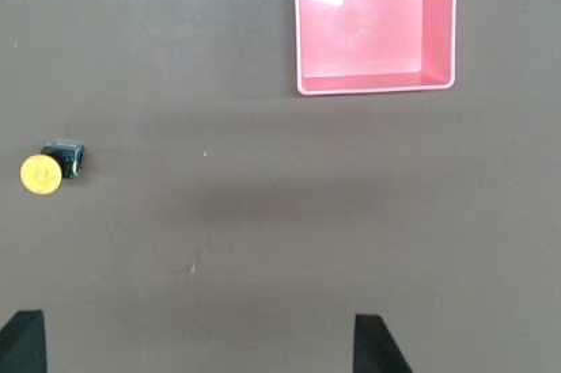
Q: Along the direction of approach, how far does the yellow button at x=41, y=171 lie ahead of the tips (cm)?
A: 34.3
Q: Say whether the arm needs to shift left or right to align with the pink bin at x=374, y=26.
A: right
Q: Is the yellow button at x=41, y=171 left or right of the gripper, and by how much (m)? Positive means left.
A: 0.177
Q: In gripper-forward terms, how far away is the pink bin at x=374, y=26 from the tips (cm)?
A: 39.3
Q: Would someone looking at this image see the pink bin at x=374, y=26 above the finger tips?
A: yes
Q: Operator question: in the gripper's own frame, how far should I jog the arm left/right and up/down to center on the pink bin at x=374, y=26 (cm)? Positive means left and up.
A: [-15.3, 12.8]
